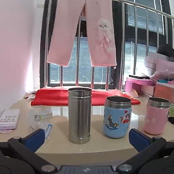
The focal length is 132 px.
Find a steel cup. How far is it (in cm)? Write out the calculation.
Pixel: (80, 115)
Edge pixels: (68, 115), (90, 115)
Apparent size = 90 - 68 = 22 px
Real size ~ 5.9 cm
Depth = focal length * real size / apparent size = 132 * 5.9 / 22 = 35.4 cm
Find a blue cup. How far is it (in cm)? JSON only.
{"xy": [117, 118], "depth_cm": 35.5}
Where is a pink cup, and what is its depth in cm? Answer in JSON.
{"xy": [156, 116], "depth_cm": 37.4}
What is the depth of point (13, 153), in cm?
7.7
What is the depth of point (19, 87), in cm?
77.1
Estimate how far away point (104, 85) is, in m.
1.186
